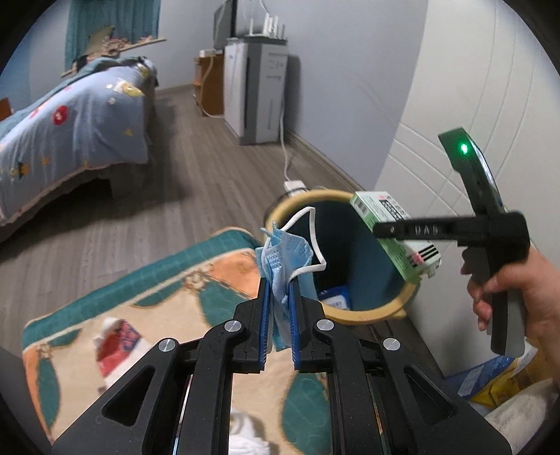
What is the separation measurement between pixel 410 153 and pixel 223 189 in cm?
66.8

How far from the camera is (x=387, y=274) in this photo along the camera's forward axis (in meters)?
0.39

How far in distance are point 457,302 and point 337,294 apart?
0.30m

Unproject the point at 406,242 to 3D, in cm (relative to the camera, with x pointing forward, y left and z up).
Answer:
(21.6, -14.4, -1.3)

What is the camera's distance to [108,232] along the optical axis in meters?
0.61

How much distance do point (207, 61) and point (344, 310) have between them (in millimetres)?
1708

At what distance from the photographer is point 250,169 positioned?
93.6cm

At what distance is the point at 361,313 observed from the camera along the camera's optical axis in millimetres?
246

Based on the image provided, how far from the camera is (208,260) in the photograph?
297 mm

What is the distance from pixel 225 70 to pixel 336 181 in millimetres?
937

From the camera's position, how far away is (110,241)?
58.4 centimetres

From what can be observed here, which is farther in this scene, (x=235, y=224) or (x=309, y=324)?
(x=235, y=224)

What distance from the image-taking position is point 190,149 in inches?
41.14

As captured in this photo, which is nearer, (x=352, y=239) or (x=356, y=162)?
(x=352, y=239)

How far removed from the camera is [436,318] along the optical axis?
0.41 m

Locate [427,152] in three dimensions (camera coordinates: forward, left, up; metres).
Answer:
(0.366, -0.318, 0.170)

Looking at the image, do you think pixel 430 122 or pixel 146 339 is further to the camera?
pixel 430 122

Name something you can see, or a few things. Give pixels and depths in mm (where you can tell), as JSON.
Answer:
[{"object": "wooden floor", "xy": [196, 161], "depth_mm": 962}, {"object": "round bin", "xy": [335, 313], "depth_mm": 245}, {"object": "crumpled blue face mask", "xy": [285, 259]}, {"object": "patterned rug", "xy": [168, 298], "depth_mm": 256}, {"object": "bed", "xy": [70, 118]}]
